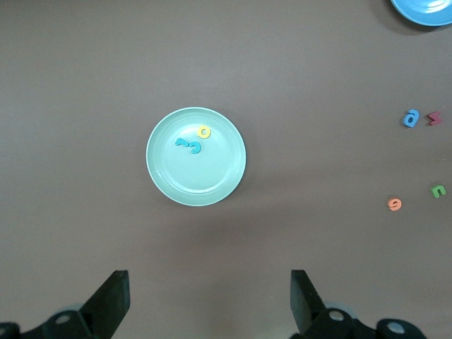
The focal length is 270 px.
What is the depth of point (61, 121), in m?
0.556
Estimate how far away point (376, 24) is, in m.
0.522
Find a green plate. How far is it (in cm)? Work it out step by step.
Position in the image: (196, 174)
Edge pixels: (146, 156), (245, 156)
Size in the image = 245 - 146 = 99 px
Physical size ~ 19.7 cm
Distance = focal length * physical size / size in the image = 270 * 19.7 / 99 = 53.7 cm
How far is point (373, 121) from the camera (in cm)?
55.3
